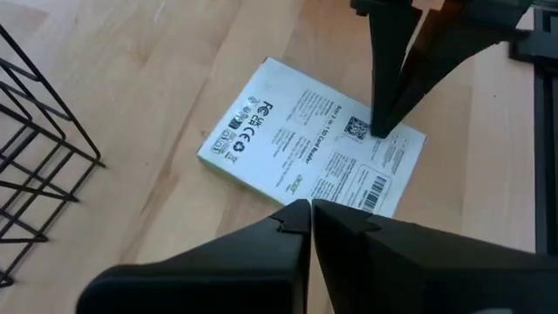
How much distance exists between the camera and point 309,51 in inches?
8.31

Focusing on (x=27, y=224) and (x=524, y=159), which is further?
(x=524, y=159)

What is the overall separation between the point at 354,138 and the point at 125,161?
0.146 metres

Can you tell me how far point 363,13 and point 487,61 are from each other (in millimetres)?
142

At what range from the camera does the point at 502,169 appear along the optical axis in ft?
0.596

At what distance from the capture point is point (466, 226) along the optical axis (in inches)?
6.63

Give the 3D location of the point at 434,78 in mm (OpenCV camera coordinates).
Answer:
(81, -43, 148)

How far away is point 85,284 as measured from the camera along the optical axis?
0.153 m

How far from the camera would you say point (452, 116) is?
7.66 inches

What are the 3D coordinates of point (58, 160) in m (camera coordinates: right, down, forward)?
(-0.141, 0.000, 0.177)

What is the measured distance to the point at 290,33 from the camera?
0.217 m

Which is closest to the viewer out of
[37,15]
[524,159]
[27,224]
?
[27,224]

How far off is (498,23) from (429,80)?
0.122ft

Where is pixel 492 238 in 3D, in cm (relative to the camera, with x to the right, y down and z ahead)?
(12.5, 4.7, 16.6)

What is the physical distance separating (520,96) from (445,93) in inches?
2.14

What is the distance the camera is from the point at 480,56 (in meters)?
0.213

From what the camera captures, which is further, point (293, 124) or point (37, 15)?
point (37, 15)

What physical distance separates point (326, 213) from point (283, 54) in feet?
0.514

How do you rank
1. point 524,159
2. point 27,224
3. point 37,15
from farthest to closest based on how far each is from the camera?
point 37,15 → point 524,159 → point 27,224

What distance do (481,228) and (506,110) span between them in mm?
90

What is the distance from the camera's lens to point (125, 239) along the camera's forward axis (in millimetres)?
161

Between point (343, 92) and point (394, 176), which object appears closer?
point (394, 176)

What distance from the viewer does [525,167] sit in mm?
183
